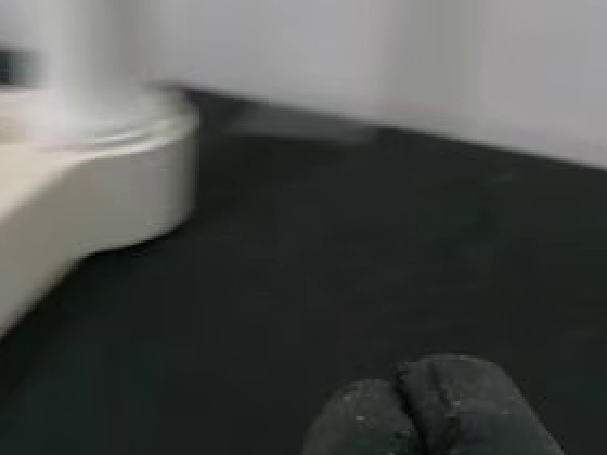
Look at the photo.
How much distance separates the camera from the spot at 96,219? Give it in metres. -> 0.325 metres.
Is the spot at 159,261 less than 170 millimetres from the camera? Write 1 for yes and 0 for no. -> 0
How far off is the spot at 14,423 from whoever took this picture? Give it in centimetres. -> 25.9 centimetres.
